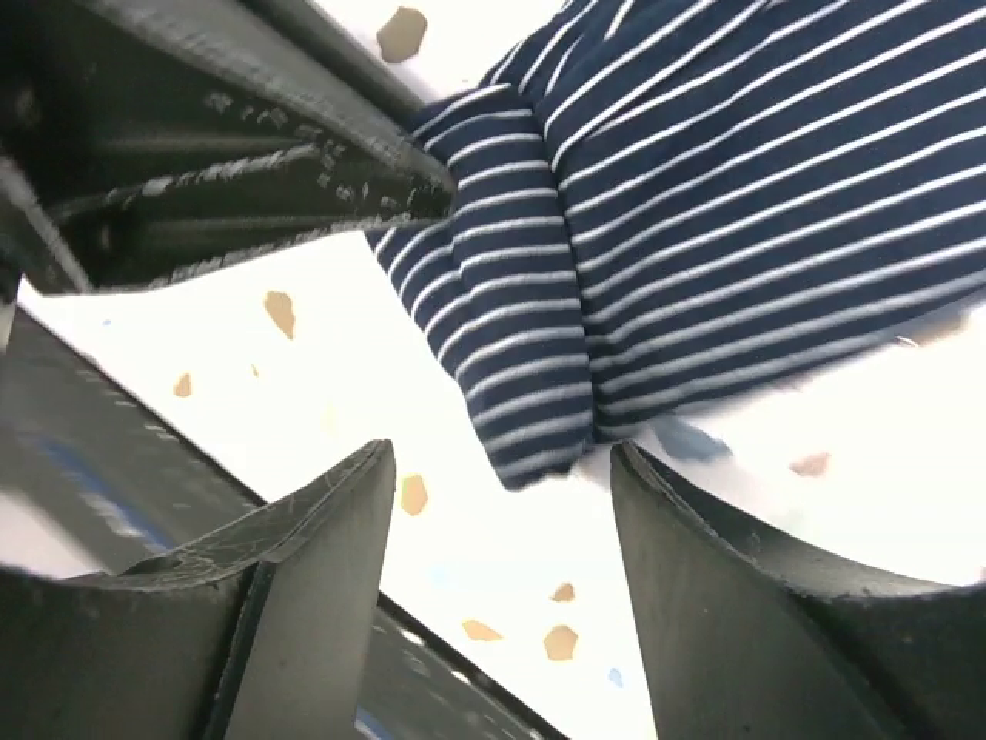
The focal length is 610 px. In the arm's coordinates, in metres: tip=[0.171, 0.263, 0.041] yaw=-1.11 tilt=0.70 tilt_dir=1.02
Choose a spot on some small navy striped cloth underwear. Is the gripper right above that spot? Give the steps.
Small navy striped cloth underwear: at (717, 193)
Going straight down, the gripper lands at: (499, 452)
Gap right in the picture ~ 0.043 m
Gap up in the picture ~ 0.061 m
Picture right, in the arm's axes = (cos(yaw), sin(yaw)) = (cos(-1.11), sin(-1.11)) = (0.445, -0.896)
Picture up, in the arm's axes = (-sin(yaw), cos(yaw)) = (0.896, 0.445)
Move = gap right * picture right + gap up * picture up = 0.043 * (0.445, -0.896) + 0.061 * (0.896, 0.445) = (0.074, -0.011) m
Target = tip + move = (0.171, 0.263) + (0.074, -0.011) = (0.245, 0.252) m
Length of the move = sqrt(0.074**2 + (-0.011)**2) = 0.075 m
Lined up (within 0.02 m)? 0.075 >= 0.02, so no
